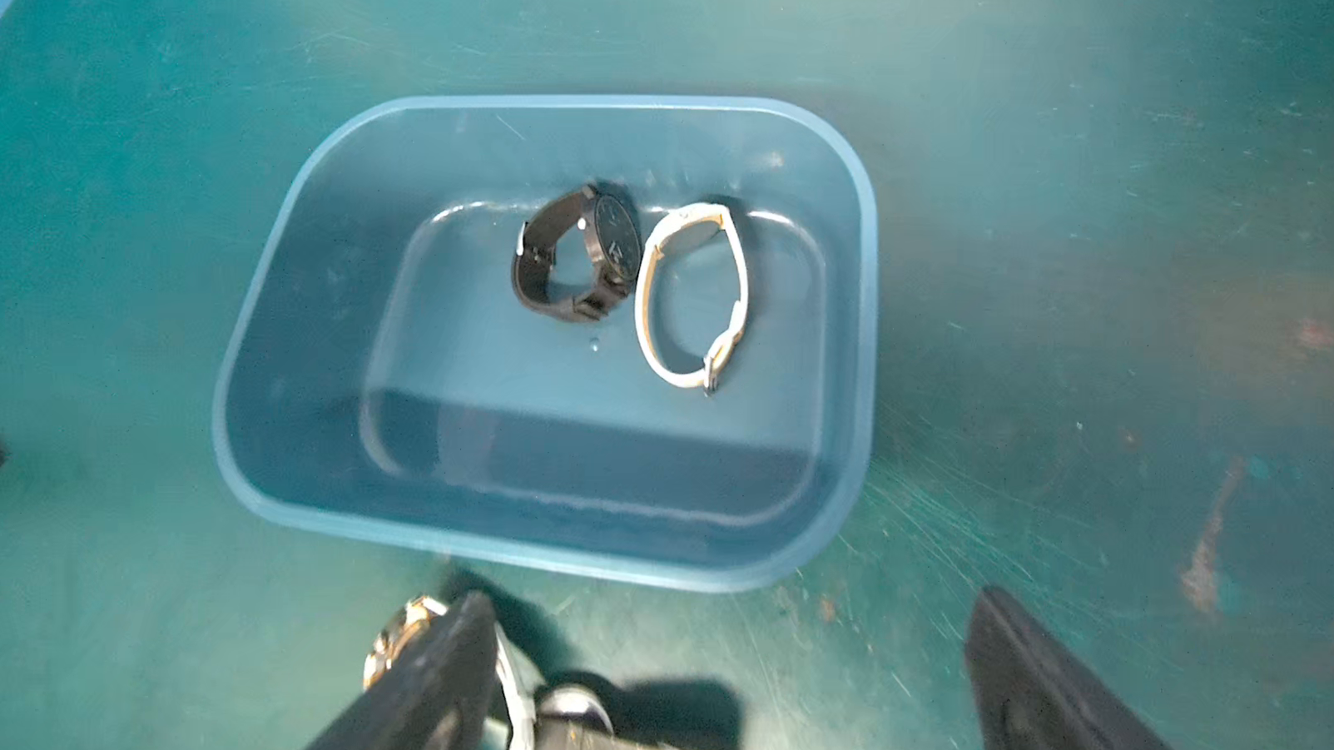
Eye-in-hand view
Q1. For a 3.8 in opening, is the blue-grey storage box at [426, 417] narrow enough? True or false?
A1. False

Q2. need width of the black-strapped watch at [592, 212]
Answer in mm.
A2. Around 60 mm across.

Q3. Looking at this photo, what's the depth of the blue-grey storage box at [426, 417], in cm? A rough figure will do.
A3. 27 cm, roughly.

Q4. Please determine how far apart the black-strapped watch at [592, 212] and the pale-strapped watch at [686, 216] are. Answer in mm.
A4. roughly 41 mm

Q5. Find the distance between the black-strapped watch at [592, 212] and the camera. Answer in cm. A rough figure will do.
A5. That's 24 cm.

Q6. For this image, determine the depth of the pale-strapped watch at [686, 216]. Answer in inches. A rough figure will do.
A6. I'd estimate 10 in.

